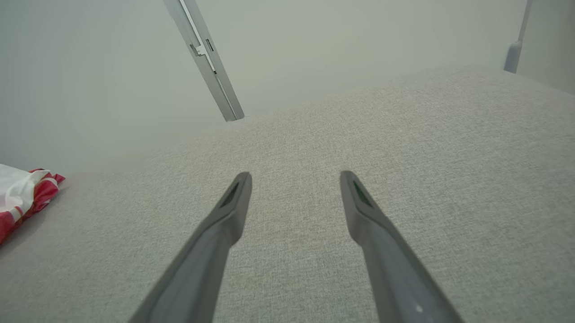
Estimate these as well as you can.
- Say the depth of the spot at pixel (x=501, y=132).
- Around 9.0 in
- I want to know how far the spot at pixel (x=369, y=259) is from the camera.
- Around 2.9 in
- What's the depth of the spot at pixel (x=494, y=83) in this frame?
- Around 12.3 in
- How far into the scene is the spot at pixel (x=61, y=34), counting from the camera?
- Around 23.9 in
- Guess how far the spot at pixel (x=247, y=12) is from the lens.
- Around 24.0 in
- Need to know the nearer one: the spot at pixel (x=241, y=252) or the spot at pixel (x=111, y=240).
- The spot at pixel (x=241, y=252)
